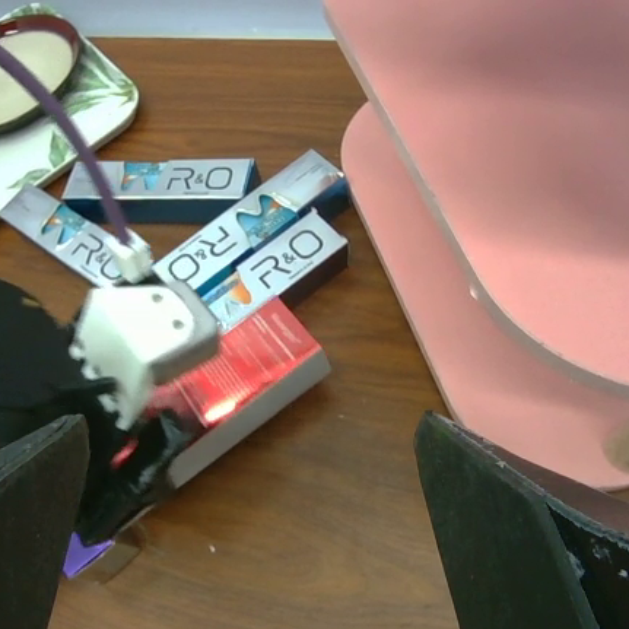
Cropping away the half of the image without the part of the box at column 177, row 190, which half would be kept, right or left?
Left.
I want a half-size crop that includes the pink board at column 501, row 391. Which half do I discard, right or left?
Left.
